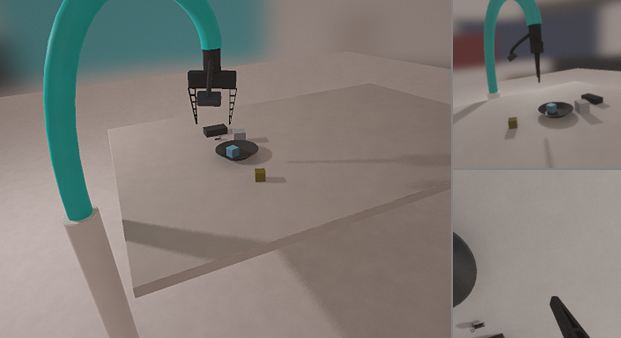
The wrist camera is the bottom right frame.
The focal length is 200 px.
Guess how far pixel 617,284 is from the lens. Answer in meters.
0.376m
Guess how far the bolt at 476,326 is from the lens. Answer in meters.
0.324m
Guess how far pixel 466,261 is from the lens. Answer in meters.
0.246m
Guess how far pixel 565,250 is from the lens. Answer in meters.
0.308m
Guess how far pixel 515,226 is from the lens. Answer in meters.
0.263m
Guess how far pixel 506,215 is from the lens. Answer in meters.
0.251m
